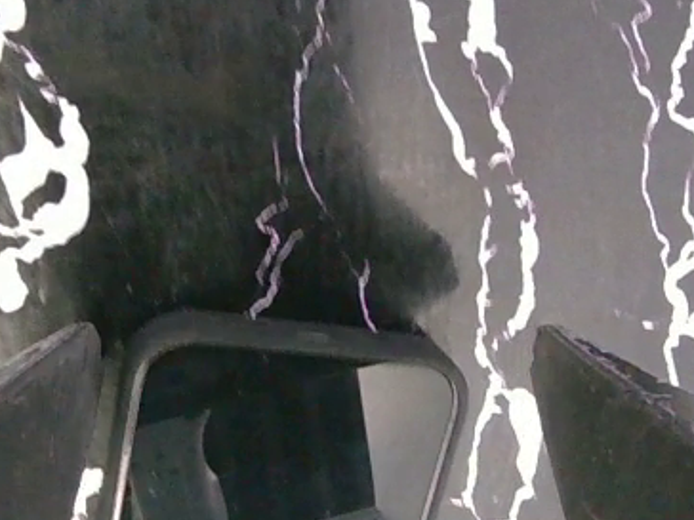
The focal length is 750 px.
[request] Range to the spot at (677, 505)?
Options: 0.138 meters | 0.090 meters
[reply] 0.090 meters
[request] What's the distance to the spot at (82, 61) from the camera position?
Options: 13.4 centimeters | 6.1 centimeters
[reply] 13.4 centimeters
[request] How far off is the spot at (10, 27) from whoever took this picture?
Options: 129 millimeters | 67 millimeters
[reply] 129 millimeters
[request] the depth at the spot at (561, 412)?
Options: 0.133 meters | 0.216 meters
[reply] 0.133 meters
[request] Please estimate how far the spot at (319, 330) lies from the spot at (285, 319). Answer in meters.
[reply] 0.008 meters
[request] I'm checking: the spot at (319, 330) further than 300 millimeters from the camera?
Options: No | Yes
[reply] No
